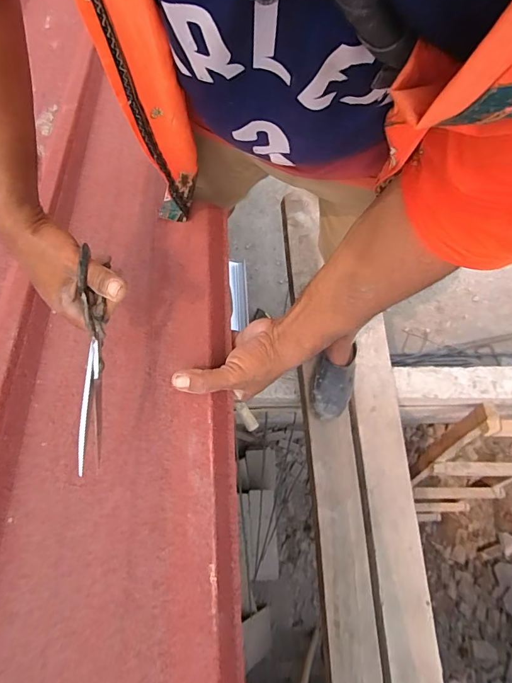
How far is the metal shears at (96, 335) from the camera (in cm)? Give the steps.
Opposite edges: (83, 244), (83, 475)
True size across the line of sight ≈ 23.6 cm
Apparent size = 475 - 244 = 231 px
Focal length ≈ 420 px
Distance from the camera = focal length · true size / apparent size = 420 · 23.6 / 231 = 42.9 cm
